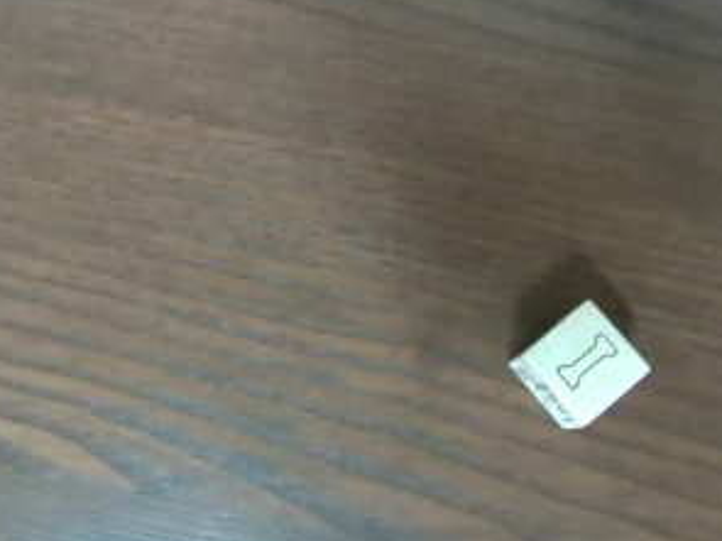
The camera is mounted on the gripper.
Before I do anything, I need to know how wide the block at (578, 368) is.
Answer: It measures about 34 millimetres.
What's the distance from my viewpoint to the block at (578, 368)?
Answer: It's roughly 256 millimetres from the lens.
